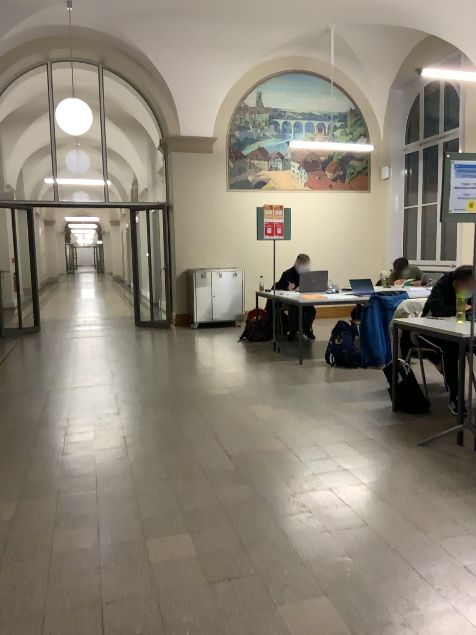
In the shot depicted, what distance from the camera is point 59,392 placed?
4793 millimetres

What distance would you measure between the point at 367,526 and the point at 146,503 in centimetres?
108

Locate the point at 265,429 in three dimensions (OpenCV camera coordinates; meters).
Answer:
(0.20, 0.84, 3.74)

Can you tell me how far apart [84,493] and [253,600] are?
4.03ft

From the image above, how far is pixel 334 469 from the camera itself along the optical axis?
3045 millimetres

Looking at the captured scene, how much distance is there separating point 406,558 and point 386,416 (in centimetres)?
184

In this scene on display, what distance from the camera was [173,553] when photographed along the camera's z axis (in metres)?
2.23

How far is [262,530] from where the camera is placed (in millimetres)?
2385

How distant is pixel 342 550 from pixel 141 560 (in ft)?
2.74

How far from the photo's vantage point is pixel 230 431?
3701mm

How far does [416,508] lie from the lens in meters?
2.57

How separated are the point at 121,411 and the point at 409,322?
7.57ft

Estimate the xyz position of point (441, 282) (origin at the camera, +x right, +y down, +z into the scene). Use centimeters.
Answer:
(162, -22, 419)

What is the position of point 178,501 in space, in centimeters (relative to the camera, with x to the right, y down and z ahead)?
(-30, 96, 268)

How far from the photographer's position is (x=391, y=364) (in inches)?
165

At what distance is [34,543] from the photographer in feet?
7.65

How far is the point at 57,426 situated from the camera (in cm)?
389
